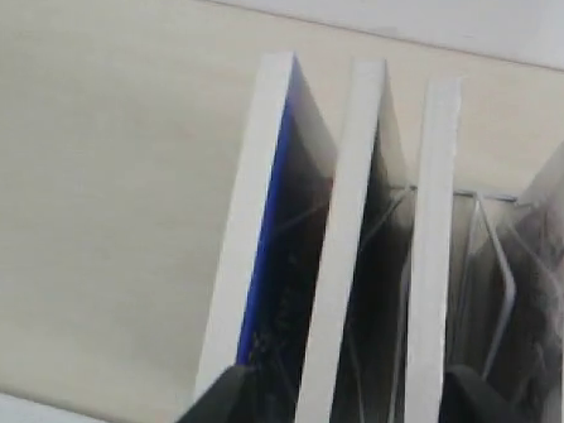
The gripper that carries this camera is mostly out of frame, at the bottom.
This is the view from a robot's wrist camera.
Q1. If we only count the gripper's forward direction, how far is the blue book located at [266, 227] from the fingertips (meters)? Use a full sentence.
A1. Ignoring sideways offset, the blue book located at [266, 227] is ahead of the fingertips along the approach axis by 0.098 meters.

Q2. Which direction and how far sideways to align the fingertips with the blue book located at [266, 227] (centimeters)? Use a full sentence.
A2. To be in line with the blue book located at [266, 227], the fingertips should slide 2.8 centimeters to the left.

